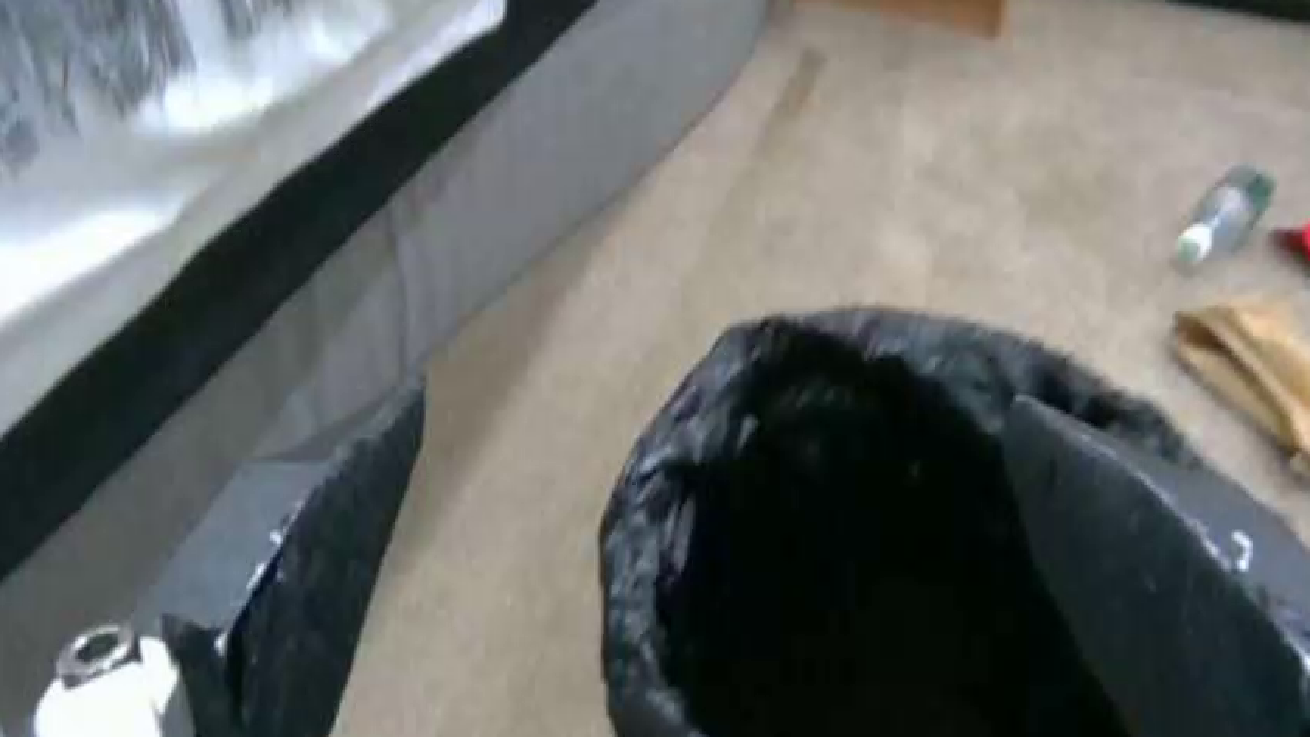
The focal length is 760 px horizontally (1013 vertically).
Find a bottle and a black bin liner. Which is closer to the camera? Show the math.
Bottle: pixel (1239, 199), depth ≈ 92.8 cm
Black bin liner: pixel (866, 723), depth ≈ 46.1 cm
Compare the depths: 46.1 < 92.8
Closer: black bin liner
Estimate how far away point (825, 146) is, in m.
1.091
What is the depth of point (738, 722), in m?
0.477
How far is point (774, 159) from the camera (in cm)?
106.8
